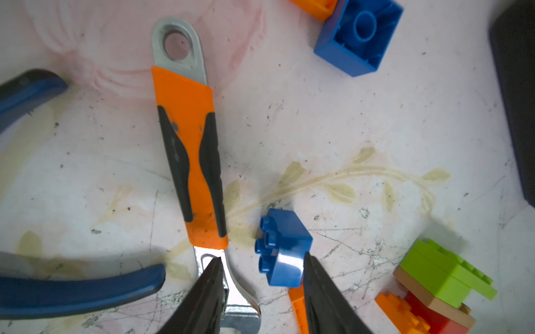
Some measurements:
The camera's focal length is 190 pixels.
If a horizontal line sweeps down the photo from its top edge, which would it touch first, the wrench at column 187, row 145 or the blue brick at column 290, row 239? The wrench
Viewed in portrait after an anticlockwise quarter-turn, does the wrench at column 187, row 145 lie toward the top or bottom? Bottom
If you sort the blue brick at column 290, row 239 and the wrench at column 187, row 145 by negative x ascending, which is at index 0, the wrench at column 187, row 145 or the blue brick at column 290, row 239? The blue brick
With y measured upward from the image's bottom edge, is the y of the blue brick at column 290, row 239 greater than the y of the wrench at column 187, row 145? No
